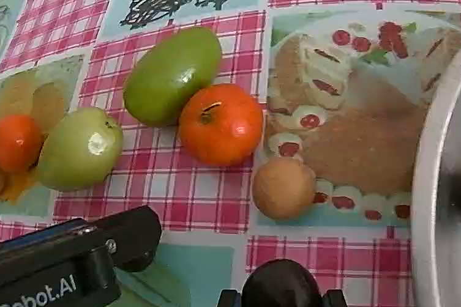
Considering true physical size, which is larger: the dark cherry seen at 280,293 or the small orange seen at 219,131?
the small orange
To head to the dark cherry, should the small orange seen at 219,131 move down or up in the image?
down
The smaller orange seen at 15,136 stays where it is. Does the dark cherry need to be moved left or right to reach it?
left
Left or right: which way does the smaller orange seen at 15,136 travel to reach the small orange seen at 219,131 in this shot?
right
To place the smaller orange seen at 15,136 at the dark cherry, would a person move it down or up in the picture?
down
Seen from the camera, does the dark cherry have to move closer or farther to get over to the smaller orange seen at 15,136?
farther
